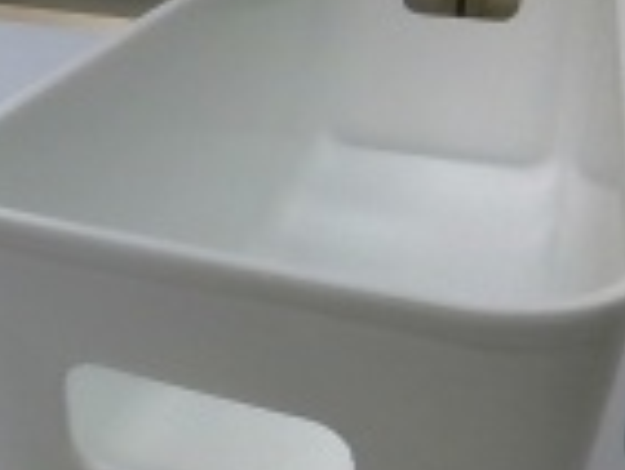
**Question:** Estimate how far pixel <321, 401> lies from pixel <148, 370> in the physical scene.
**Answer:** About 0.024 m.

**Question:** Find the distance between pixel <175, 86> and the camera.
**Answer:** About 0.228 m.

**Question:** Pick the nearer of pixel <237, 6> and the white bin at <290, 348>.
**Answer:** The white bin at <290, 348>.

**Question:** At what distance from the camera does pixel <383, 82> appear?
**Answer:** About 0.383 m.

